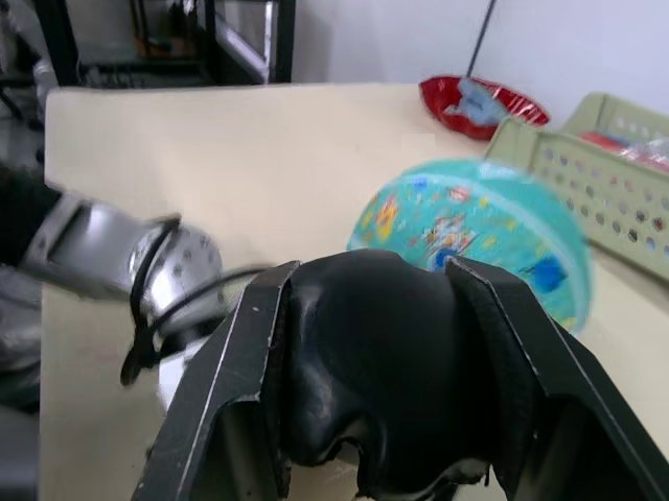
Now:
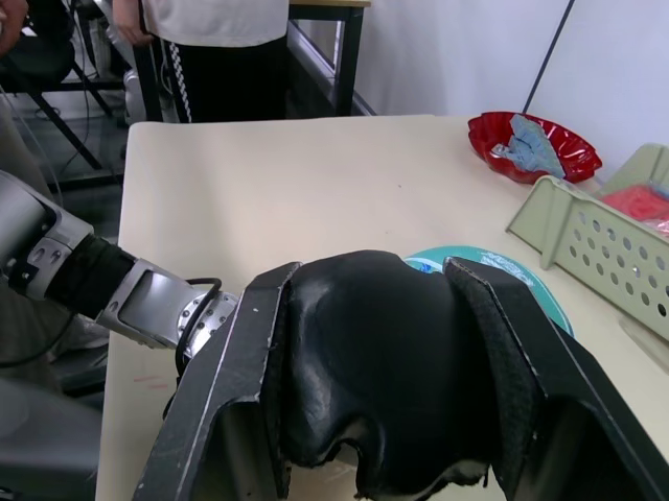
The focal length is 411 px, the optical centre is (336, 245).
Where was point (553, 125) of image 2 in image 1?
[499, 86]
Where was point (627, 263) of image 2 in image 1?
[597, 193]
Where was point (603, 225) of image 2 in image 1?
[572, 159]
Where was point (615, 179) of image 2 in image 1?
[567, 126]
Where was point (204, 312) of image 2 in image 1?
[162, 248]
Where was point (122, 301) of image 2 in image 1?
[52, 240]
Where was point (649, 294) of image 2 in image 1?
[620, 221]
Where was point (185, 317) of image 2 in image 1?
[138, 257]
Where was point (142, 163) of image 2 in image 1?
[65, 132]
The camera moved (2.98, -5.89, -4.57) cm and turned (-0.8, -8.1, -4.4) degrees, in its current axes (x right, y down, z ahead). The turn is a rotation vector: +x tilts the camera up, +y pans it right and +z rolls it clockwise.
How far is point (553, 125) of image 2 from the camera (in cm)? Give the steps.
In image 1: (499, 86)
Lens distortion: small
With the camera's turn undone = (499, 86) rotated by (0.8, 8.1, 4.4) degrees = (585, 84)
Shift in y = 84 - 125 = -41 px
Pixels from centre = 84 - 245 = -161 px
Depth = (focal length * move down - pixels from centre * move ahead) / shift = (411 * (-5.89) - (-161) * (-4.57)) / (-41) = (-2420.79 - 735.77) / (-41) = -3156.56 / (-41) = 77.0 cm
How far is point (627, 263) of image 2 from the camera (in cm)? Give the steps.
In image 1: (597, 193)
Lens distortion: small
With the camera's turn undone = (597, 193) rotated by (0.8, 8.1, 4.4) degrees = (692, 206)
Shift in x = 692 - 627 = 65 px
Pixels from centre = 692 - 336 = 356 px
Depth = (focal length * move right - pixels from centre * move ahead) / shift = (411 * 2.98 - 356 * (-4.57)) / 65 = (1224.78 - (-1626.92)) / 65 = 2851.7 / 65 = 43.9 cm
